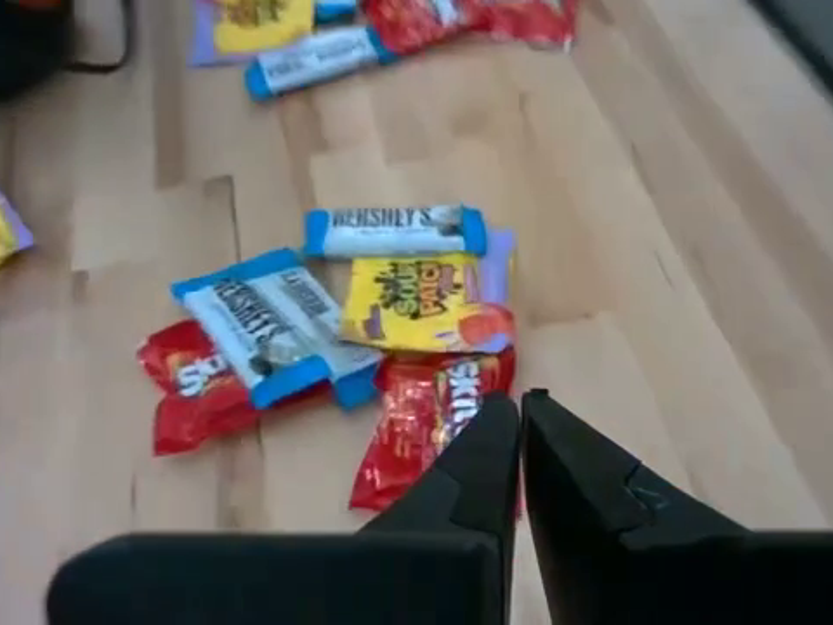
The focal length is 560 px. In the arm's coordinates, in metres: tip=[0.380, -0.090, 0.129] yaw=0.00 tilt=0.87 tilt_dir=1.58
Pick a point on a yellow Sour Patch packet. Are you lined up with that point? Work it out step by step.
Yellow Sour Patch packet: pixel (242, 32)
Spot straight below the gripper: (499, 534)
Gap right in the image ≈ -0.163 m
Gap up in the image ≈ 0.314 m
Image right, in the arm's axes = (cos(yaw), sin(yaw)) = (cos(0.00), sin(0.00)) = (1.000, 0.000)
Image up, in the arm's axes = (-sin(yaw), cos(yaw)) = (0.000, 1.000)
Move = gap right × image right + gap up × image up = -0.163 × (1.000, 0.000) + 0.314 × (0.000, 1.000) = (-0.163, 0.314) m
Goal = tip + move = (0.380, -0.090) + (-0.163, 0.314) = (0.217, 0.224) m
Distance to move = √((-0.163)² + 0.314²) = 0.354 m
Lined up (within 0.02 m)? 0.354 ≥ 0.02, so no
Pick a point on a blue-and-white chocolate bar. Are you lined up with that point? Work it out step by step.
Blue-and-white chocolate bar: pixel (261, 304)
Spot straight below the gripper: (499, 534)
Gap right in the image ≈ -0.108 m
Gap up in the image ≈ 0.098 m
Image right, in the arm's axes = (cos(yaw), sin(yaw)) = (cos(0.00), sin(0.00)) = (1.000, 0.000)
Image up, in the arm's axes = (-sin(yaw), cos(yaw)) = (0.000, 1.000)
Move = gap right × image right + gap up × image up = -0.108 × (1.000, 0.000) + 0.098 × (0.000, 1.000) = (-0.108, 0.098) m
Goal = tip + move = (0.380, -0.090) + (-0.108, 0.098) = (0.272, 0.008) m
Distance to move = √((-0.108)² + 0.098²) = 0.146 m
Lined up (within 0.02 m)? 0.146 ≥ 0.02, so no
